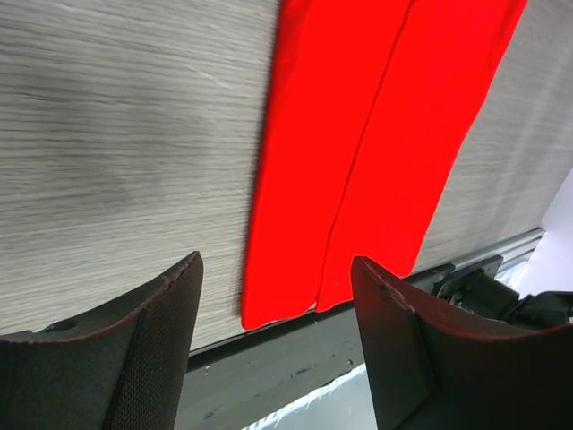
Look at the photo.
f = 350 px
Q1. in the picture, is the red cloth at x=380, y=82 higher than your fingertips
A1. yes

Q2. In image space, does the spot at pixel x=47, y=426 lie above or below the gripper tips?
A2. below

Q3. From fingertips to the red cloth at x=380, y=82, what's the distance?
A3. 13.4 cm

